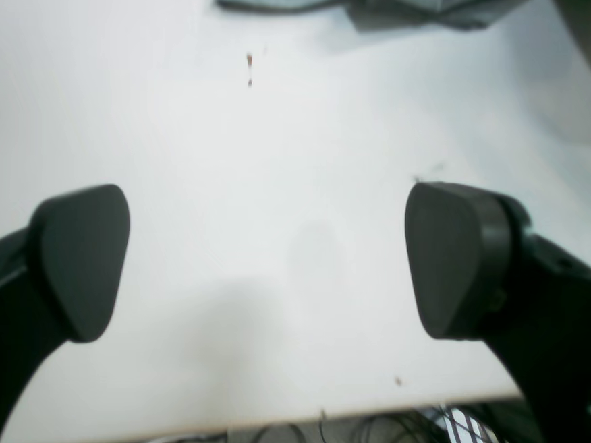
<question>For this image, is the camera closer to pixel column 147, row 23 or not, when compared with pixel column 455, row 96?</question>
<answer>No.</answer>
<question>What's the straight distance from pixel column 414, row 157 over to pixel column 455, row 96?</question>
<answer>Best guess: 1.5 in.</answer>
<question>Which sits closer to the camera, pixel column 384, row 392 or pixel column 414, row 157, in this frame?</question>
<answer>Pixel column 384, row 392 is nearer the lens.</answer>
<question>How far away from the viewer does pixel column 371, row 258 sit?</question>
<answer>The camera is 6.8 in from pixel column 371, row 258.</answer>
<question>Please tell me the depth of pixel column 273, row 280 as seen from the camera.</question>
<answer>Somewhere near 7.0 in.</answer>
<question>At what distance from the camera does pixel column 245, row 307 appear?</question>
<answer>I'd estimate 7.0 in.</answer>
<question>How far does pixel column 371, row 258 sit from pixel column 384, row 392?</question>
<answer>Just about 2.3 in.</answer>
